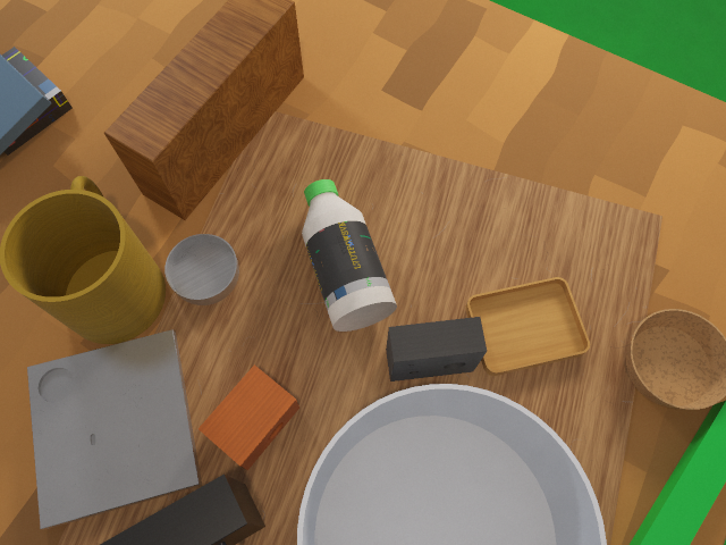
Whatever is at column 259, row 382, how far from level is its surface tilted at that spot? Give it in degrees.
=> 0
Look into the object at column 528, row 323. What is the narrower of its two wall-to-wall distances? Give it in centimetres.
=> 7.0
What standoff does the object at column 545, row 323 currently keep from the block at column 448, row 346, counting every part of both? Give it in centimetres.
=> 0.6
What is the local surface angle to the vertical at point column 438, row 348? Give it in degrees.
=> 90
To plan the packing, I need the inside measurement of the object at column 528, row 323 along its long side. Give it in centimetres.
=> 9.2
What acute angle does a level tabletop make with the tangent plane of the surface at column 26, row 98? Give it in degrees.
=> 12
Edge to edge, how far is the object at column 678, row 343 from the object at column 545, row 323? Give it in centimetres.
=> 3.2
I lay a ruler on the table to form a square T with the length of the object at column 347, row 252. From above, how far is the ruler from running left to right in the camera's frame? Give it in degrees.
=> 19
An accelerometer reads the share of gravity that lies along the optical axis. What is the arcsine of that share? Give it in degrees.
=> 68
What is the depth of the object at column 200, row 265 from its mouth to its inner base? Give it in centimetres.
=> 1.5
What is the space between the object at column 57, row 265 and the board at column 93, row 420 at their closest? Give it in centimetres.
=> 0.4
